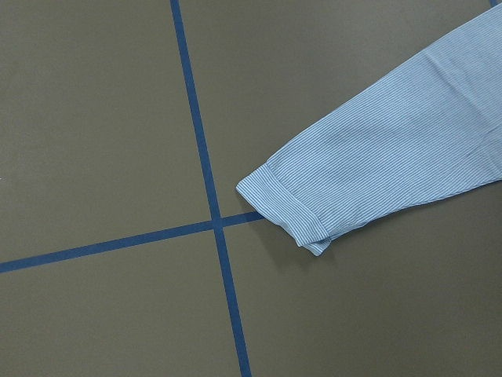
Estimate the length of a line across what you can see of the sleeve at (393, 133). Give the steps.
Real size ≈ 14.9 cm
Edges: (364, 90), (437, 199)
Size in the image = √((437 − 364)² + (199 − 90)²) = 131 px
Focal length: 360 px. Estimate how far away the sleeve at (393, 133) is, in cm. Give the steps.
Depth = focal length × real size ÷ size in the image = 360 × 14.9 ÷ 131 = 40.9 cm
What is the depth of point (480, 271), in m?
0.39
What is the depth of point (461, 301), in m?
0.39
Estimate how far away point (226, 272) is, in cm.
37.9
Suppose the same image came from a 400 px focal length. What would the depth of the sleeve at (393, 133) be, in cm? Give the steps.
Depth = focal length × real size ÷ size in the image = 400 × 14.9 ÷ 131 = 45.5 cm
